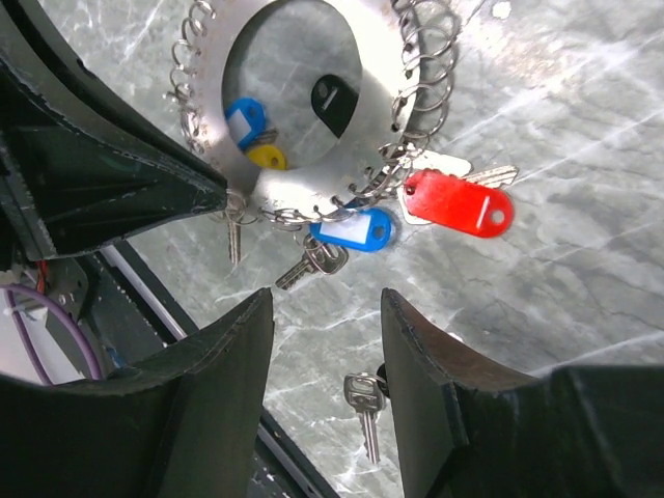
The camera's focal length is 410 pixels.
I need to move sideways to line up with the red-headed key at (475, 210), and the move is 0.063 m to the right.
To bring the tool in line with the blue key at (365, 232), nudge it right.
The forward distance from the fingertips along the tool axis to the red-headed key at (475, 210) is 0.042 m.
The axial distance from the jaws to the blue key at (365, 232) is 0.050 m.
